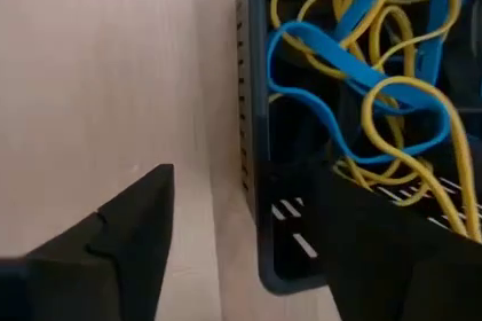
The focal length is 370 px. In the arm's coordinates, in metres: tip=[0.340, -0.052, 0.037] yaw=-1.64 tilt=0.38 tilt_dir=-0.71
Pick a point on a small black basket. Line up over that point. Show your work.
Small black basket: pixel (252, 85)
Spot straight below the gripper: (244, 180)
Gap right in the image ≈ -0.001 m
Gap up in the image ≈ 0.028 m
Image right, in the arm's axes = (cos(yaw), sin(yaw)) = (cos(-1.64), sin(-1.64)) = (-0.069, -0.998)
Image up, in the arm's axes = (-sin(yaw), cos(yaw)) = (0.998, -0.069)
Move = gap right * image right + gap up * image up = -0.001 * (-0.069, -0.998) + 0.028 * (0.998, -0.069) = (0.028, -0.001) m
New position = tip + move = (0.340, -0.052) + (0.028, -0.001) = (0.368, -0.053) m
Length of the move = sqrt(0.028^2 + (-0.001)^2) = 0.028 m
Already lined up (within 0.02 m)? 0.028 >= 0.02, so no
